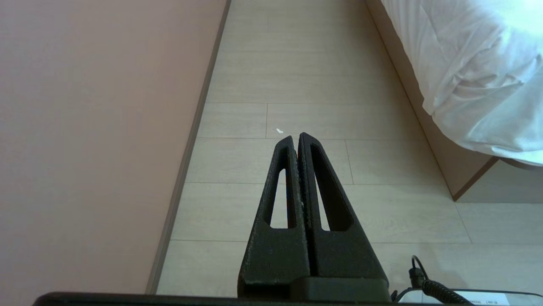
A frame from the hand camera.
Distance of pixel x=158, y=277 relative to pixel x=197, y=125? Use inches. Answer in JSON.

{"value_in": 20.9}

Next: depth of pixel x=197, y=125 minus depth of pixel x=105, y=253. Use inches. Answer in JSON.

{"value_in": 20.1}

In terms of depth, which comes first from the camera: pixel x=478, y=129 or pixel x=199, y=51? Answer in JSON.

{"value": "pixel x=478, y=129"}

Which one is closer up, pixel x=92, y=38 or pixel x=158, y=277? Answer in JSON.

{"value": "pixel x=92, y=38"}

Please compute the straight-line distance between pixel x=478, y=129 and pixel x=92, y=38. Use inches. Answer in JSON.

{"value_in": 29.9}

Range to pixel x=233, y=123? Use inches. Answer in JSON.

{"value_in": 41.4}

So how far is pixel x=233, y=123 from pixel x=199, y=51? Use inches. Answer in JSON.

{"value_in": 12.2}

